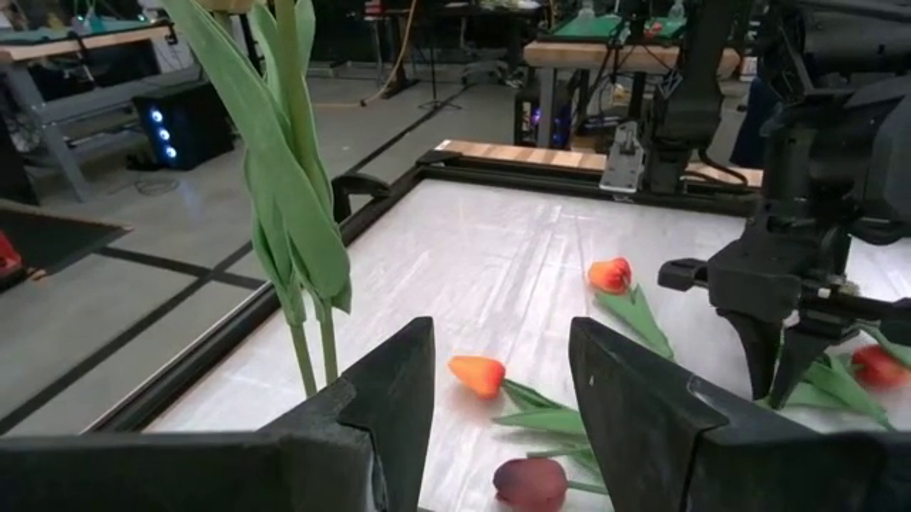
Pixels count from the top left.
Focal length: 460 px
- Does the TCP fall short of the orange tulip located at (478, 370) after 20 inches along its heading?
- No
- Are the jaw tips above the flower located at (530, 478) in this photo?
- Yes
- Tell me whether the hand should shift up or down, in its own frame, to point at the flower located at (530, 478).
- Down
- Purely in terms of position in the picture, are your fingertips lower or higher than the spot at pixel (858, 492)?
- Higher
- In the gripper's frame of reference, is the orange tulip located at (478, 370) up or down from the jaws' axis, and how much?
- Down 6.0 inches
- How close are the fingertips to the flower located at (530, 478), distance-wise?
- 8.4 inches
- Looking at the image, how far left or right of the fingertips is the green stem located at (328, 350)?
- Left 2.2 inches
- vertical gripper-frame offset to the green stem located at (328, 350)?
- Down 1.2 inches
